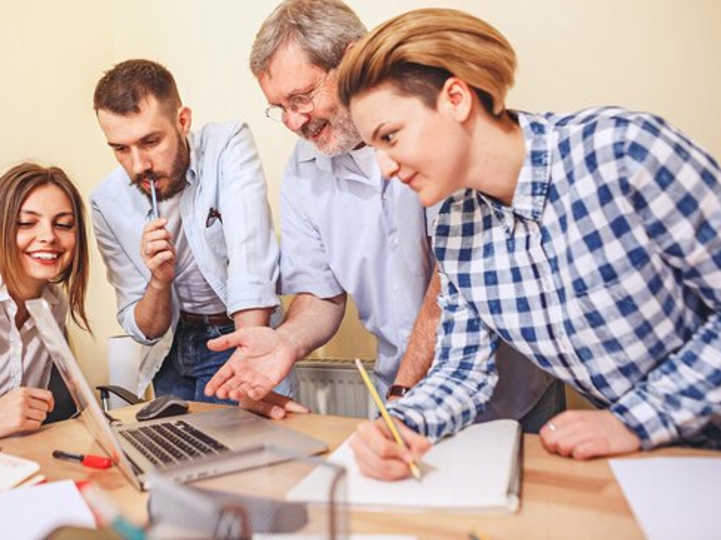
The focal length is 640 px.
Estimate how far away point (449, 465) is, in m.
0.775
